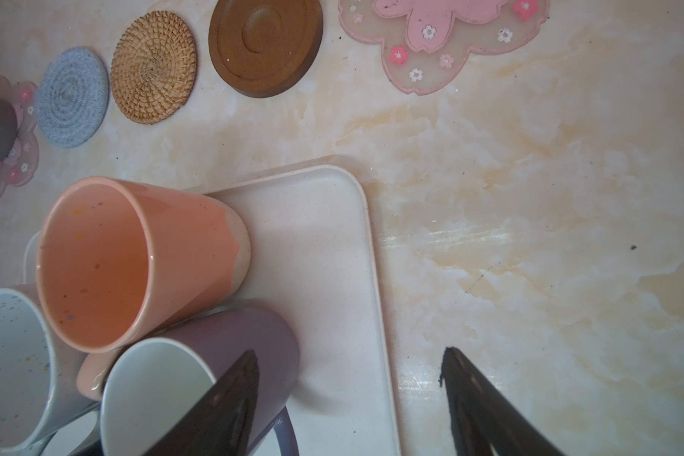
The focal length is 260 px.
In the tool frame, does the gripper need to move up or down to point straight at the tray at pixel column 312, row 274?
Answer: The gripper should go down.
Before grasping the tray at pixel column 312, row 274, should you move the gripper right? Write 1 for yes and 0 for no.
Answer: 0
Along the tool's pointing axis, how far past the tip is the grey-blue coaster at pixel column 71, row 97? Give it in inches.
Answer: 9.7 in more.
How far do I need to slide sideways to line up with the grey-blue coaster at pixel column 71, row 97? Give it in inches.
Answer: Roughly 12.2 in to the left.
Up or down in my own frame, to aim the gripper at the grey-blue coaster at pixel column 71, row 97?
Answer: The gripper should go up.
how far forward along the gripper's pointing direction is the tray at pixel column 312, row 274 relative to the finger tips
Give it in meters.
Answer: 0.105 m along the approach axis.
